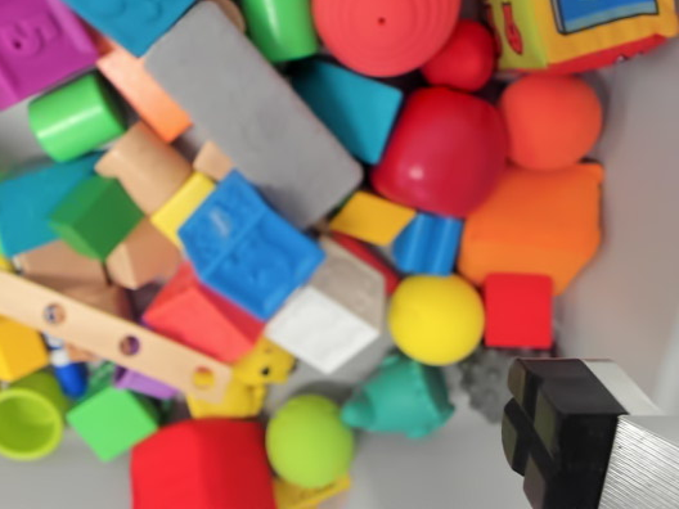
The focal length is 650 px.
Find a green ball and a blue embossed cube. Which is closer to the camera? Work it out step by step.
Green ball: pixel (309, 440), depth ≈ 43.5 cm
Blue embossed cube: pixel (248, 246), depth ≈ 34.0 cm
Depths: 34.0 < 43.5
Answer: blue embossed cube
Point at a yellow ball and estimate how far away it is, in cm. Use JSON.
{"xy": [436, 320], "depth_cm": 40.4}
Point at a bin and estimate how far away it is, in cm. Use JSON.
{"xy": [641, 149], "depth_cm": 36.6}
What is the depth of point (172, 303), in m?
0.391
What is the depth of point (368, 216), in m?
0.396
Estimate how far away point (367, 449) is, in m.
0.476
